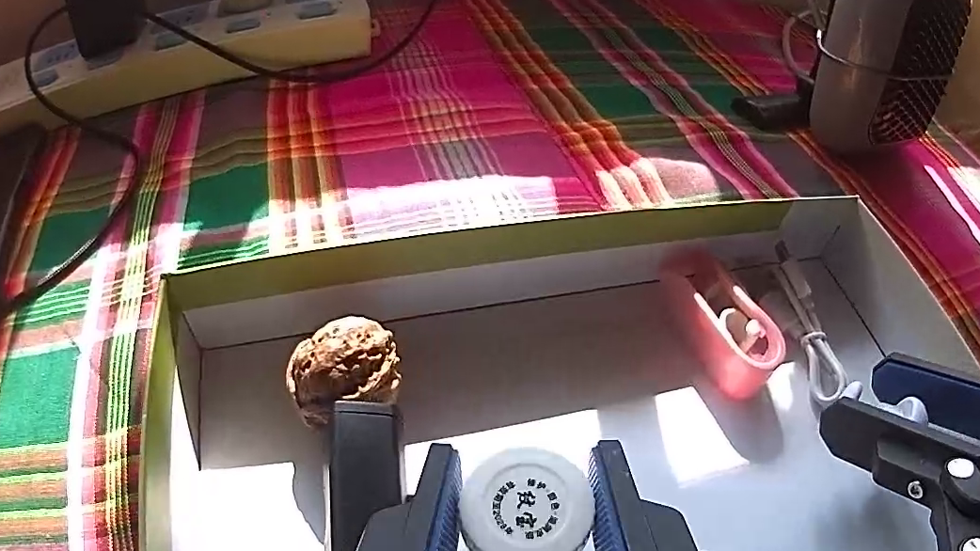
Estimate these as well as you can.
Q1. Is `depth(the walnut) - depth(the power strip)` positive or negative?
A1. negative

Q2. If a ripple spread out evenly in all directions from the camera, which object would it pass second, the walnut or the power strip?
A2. the power strip

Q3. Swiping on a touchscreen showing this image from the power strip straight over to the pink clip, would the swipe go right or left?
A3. right

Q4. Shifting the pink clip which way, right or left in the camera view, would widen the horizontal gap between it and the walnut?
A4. right

